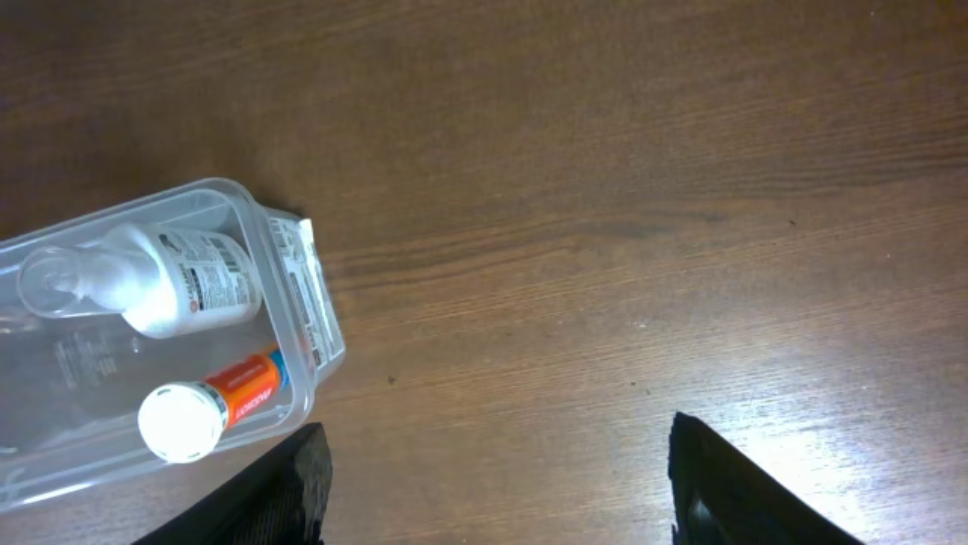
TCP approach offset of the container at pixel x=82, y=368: 22 centimetres
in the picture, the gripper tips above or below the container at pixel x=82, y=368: Below
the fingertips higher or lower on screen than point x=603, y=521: Higher
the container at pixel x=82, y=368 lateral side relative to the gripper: Left
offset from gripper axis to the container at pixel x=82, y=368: 29 centimetres to the left, 14 centimetres down
